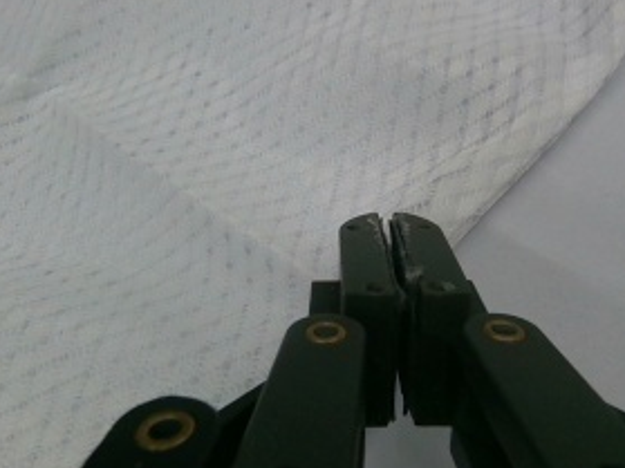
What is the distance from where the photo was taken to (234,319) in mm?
123

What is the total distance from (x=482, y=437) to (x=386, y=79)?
107mm

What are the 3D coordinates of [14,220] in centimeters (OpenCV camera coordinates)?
(-8.7, -0.4, 15.1)

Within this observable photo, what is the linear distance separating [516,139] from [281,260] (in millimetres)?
70

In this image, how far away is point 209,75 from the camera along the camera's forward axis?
0.159 m

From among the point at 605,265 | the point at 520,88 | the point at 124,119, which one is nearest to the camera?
the point at 605,265

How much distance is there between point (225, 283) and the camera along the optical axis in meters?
0.127

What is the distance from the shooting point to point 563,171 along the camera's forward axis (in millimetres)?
119

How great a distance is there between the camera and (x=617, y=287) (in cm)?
10.4

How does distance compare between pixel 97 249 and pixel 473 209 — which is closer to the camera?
pixel 473 209

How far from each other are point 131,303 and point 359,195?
6.6 cm

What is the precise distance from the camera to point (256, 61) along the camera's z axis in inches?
6.18

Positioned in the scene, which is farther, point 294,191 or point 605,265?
point 294,191

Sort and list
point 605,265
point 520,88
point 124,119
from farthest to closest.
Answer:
point 124,119 > point 520,88 > point 605,265

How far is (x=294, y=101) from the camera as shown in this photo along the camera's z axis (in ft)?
0.482

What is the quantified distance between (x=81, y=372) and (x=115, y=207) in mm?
46

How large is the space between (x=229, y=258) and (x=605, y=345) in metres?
0.092

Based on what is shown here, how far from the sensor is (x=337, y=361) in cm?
6.6

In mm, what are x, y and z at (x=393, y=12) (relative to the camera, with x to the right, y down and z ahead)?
(26, -70, 154)

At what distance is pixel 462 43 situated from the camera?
143 millimetres

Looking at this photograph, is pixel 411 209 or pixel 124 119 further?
pixel 124 119

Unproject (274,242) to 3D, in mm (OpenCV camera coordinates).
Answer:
(-10, 2, 128)
